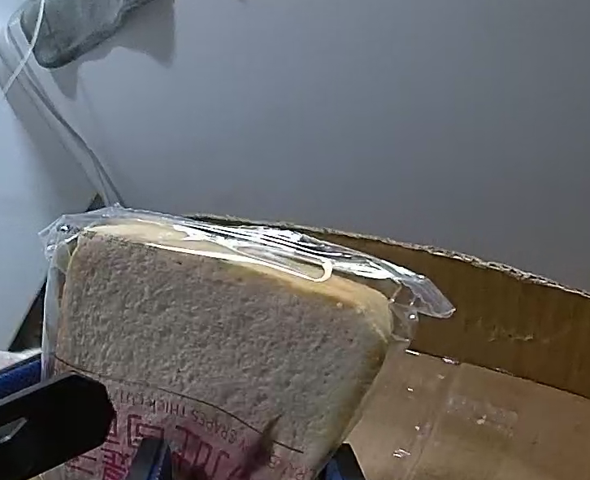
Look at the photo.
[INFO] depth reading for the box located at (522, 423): 18.9 centimetres
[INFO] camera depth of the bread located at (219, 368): 10.4 centimetres
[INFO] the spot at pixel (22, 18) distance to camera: 56.1 centimetres
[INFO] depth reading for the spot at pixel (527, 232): 67.6 centimetres
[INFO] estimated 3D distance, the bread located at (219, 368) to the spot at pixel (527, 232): 67.4 centimetres
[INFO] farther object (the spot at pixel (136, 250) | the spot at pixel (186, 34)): The spot at pixel (186, 34)
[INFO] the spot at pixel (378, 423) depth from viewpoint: 21.5 centimetres
